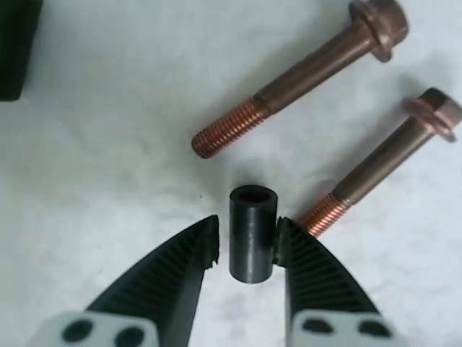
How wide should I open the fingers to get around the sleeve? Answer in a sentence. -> A grasp on the sleeve requires a jaw opening of about 1.7 cm.
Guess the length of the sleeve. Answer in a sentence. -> At full length, the sleeve measures close to 3.7 cm.
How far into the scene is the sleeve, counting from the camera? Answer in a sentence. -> The sleeve has a depth from the camera of 11.6 cm.
